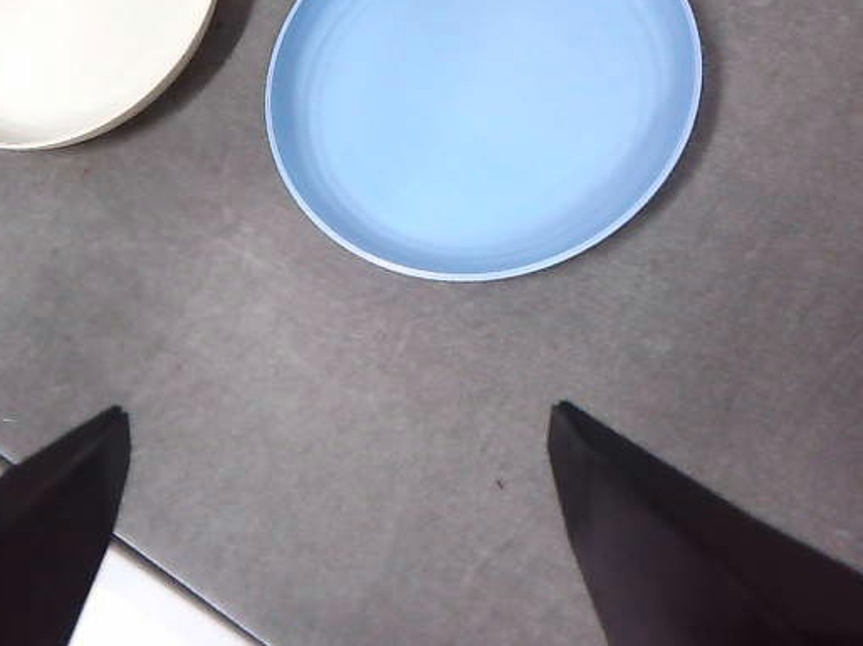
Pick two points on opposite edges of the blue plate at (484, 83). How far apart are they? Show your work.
True size ≈ 19.9 cm
Edge pixels: (267, 86), (700, 86)
Size in the image = 700 - 267 = 433 px
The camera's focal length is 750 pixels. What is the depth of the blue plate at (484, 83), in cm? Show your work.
Distance = focal length * true size / size in the image = 750 * 19.9 / 433 = 34.5 cm
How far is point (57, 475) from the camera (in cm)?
9.7
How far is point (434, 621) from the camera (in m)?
0.32
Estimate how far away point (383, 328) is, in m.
0.36
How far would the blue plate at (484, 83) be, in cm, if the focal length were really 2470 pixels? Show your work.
Distance = focal length * true size / size in the image = 2470 * 19.9 / 433 = 113.5 cm
